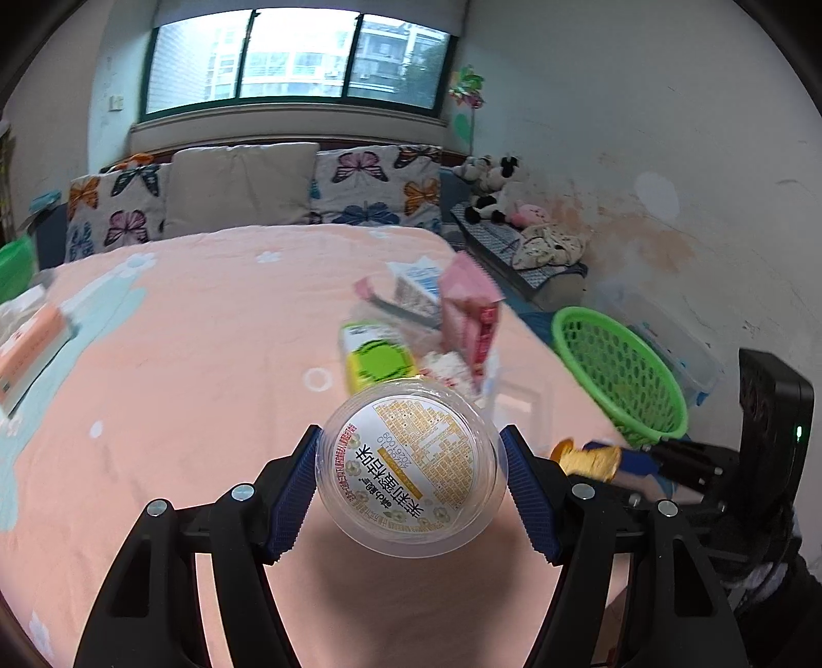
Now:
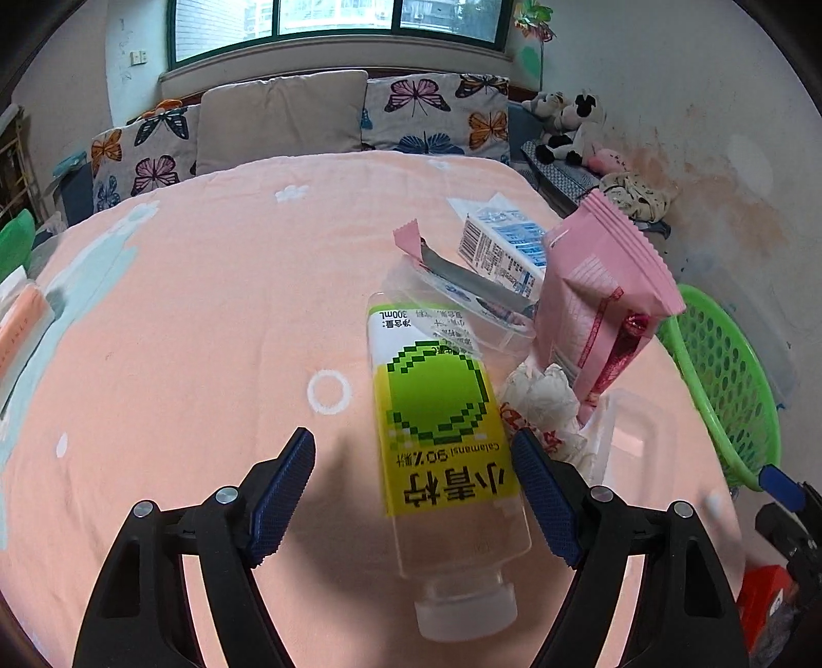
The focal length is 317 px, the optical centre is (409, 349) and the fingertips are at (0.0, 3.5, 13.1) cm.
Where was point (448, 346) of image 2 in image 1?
[389, 342]
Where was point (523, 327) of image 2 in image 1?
[433, 334]
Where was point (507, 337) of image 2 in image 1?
[422, 337]
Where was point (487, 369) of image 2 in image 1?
[413, 353]
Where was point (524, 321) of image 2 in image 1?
[435, 332]
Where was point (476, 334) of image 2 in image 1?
[404, 337]
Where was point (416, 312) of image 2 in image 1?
[370, 326]
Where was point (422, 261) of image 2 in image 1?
[370, 300]
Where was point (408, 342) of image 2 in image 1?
[366, 340]
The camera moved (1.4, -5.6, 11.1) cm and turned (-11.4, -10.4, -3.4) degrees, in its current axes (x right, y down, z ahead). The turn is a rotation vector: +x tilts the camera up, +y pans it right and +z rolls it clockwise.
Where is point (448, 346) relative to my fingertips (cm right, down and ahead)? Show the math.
Same point in image 1: (389, 342)
Lens distortion: small
With the camera's turn undone = (389, 342) rotated by (11.4, 10.4, 3.4) degrees = (450, 278)
Parallax in y = 278 - 346 = -68 px
Pixels from centre = 278 - 349 = -71 px
Depth = (focal length · move down - pixels from centre · move ahead) / parallax = (317 · (-5.6) - (-71) · 11.1) / (-68) = (-1775.2 - (-788.1)) / (-68) = -987.1 / (-68) = 14.5 cm
Right of the camera = (x - centre x) · depth / focal length = (448 - 409) · 14.5 / 317 = 1.8 cm
Down from the camera = (y - centre y) · depth / focal length = (346 - 349) · 14.5 / 317 = -0.1 cm
From the fingertips = (right, down, depth) - fingertips = (1.8, -0.1, 14.5) - (0.0, 3.5, 13.1) = (1.8, -3.6, 1.4) cm
Is that point where the fingertips would close? no
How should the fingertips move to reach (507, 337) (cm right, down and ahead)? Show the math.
Same point in image 1: (422, 337)
Lens distortion: small
With the camera's turn undone = (422, 337) rotated by (11.4, 10.4, 3.4) degrees = (485, 274)
Parallax in y = 274 - 337 = -63 px
Pixels from centre = 274 - 349 = -75 px
Depth = (focal length · move down - pixels from centre · move ahead) / parallax = (317 · (-5.6) - (-75) · 11.1) / (-63) = (-1775.2 - (-832.5)) / (-63) = -942.7 / (-63) = 15.0 cm
Right of the camera ≈ 4.8 cm
Down from the camera ≈ -0.6 cm
From the fingertips = (right, down, depth) - fingertips = (4.8, -0.6, 15.0) - (0.0, 3.5, 13.1) = (4.8, -4.1, 1.9) cm
Is that point where the fingertips would close? no
